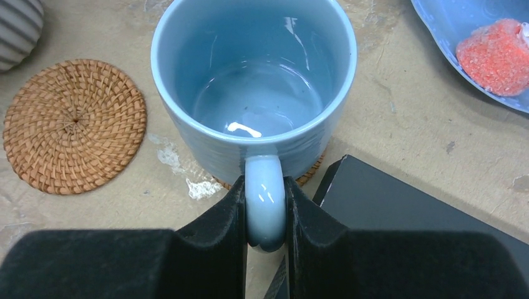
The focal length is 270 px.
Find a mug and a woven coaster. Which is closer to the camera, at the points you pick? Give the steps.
Mug: at (254, 57), depth: about 17.6 cm
Woven coaster: at (76, 119), depth: about 20.7 cm
Comparison: 17.6 < 20.7
Answer: mug
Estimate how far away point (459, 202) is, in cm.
20.0
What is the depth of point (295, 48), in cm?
16.4
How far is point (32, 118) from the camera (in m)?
0.206
